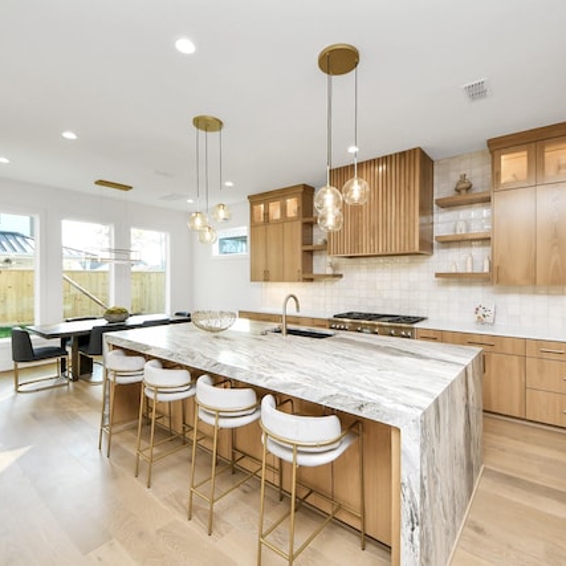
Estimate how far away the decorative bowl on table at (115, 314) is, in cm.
444.1
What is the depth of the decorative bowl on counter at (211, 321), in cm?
265.4
